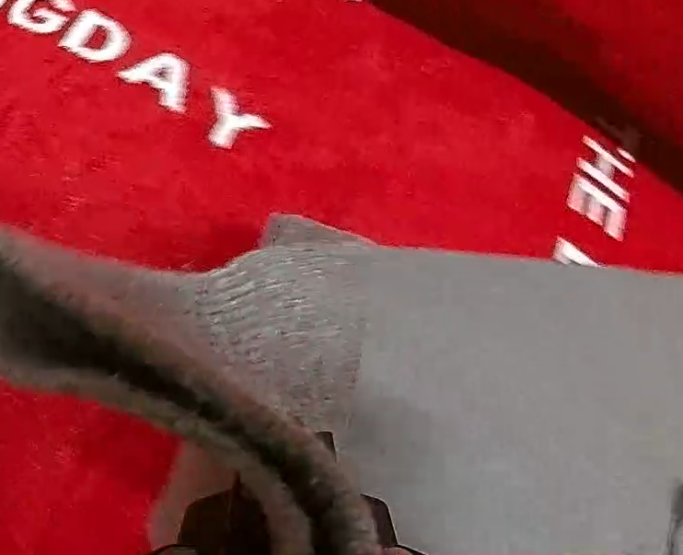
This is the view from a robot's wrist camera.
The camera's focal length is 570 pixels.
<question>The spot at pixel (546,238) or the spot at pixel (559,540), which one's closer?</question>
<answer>the spot at pixel (559,540)</answer>
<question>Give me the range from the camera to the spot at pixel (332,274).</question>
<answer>23.0 centimeters</answer>
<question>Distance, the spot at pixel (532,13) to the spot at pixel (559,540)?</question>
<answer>24.6 centimeters</answer>
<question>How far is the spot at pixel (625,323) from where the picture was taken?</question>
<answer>25.4 centimeters</answer>
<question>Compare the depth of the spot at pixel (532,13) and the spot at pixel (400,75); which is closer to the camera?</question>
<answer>the spot at pixel (532,13)</answer>
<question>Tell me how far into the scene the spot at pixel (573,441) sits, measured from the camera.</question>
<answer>23.0 centimeters</answer>
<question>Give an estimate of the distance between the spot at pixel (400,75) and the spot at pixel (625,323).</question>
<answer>17.0 centimeters</answer>
